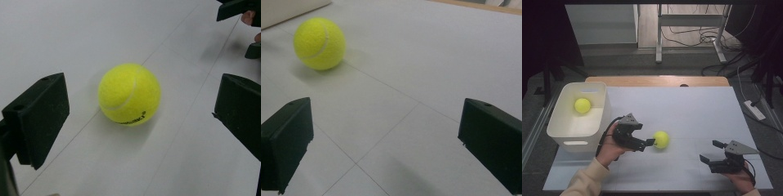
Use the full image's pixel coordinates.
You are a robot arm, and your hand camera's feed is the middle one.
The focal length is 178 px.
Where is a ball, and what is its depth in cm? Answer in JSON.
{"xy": [319, 43], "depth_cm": 20.7}
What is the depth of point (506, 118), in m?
0.063
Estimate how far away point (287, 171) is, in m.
0.072
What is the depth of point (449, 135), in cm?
15.9
